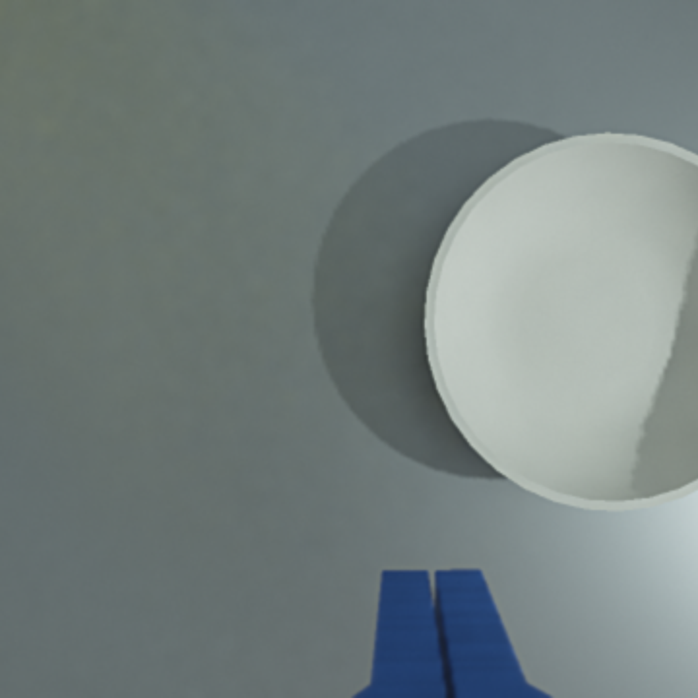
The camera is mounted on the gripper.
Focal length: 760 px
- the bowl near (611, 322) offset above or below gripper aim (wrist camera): 0.6 inches up
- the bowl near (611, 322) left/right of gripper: right
